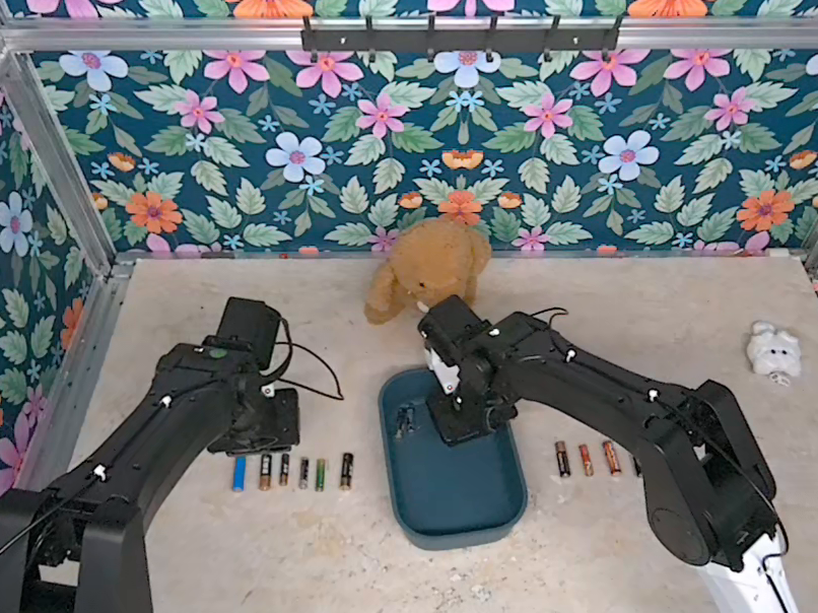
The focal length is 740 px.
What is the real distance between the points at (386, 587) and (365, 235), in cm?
58.1
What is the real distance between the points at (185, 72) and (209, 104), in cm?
5.5
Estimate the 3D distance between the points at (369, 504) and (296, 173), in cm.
51.8
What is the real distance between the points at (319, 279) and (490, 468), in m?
0.432
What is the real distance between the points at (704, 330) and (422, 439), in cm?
47.9
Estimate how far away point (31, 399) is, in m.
1.085
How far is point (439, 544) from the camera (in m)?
0.915
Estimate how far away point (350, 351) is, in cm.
111.0
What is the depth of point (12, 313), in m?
1.032
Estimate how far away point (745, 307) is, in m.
1.180
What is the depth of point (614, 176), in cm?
115.9
